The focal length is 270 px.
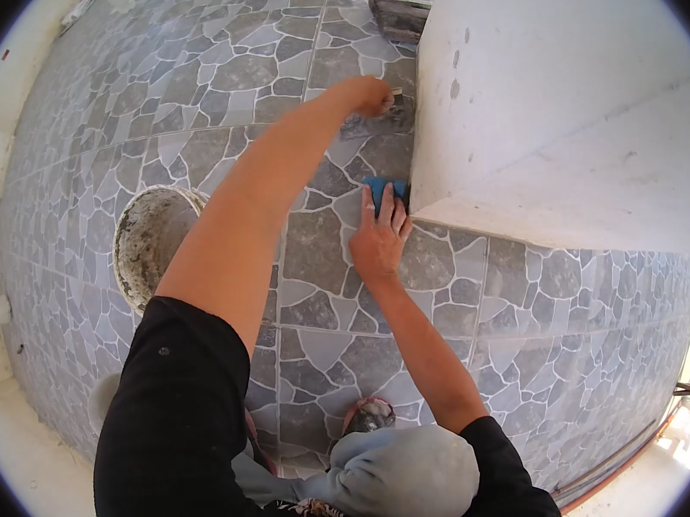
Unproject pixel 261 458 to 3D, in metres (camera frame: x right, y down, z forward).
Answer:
(-0.185, 0.442, 0.444)

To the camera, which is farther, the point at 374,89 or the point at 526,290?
the point at 526,290

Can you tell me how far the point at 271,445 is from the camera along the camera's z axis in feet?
1.681

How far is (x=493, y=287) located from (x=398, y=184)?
28.9cm

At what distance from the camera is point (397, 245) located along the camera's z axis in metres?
0.457

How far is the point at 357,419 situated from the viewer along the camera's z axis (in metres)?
0.467

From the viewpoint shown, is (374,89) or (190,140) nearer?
(374,89)

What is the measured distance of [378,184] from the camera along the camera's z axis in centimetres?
45.3

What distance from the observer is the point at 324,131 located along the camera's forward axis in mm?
257

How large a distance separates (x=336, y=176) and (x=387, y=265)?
0.193 metres

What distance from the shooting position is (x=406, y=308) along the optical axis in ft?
1.307

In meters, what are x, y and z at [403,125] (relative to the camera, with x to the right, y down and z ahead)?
(0.117, -0.265, 0.476)

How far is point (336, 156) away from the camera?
1.594ft

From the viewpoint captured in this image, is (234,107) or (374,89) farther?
(234,107)

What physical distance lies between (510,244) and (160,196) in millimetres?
669

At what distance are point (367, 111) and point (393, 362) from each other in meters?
0.455

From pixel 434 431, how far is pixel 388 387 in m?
0.293

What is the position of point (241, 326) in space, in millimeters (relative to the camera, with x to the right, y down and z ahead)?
(-67, 44, 160)

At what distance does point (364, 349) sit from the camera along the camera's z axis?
1.633ft

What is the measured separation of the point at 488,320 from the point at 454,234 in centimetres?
19.7

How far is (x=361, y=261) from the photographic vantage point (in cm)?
44.4
